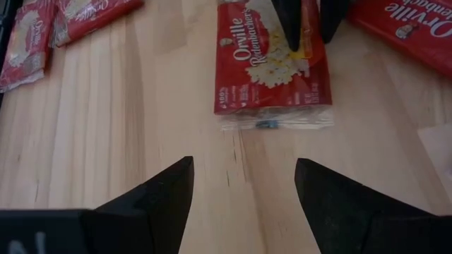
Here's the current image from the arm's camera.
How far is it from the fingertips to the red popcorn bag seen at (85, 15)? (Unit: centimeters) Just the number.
38.1
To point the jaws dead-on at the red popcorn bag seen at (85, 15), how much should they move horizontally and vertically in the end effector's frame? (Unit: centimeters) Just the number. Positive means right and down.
(-22.8, -10.2)
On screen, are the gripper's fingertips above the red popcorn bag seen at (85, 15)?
no
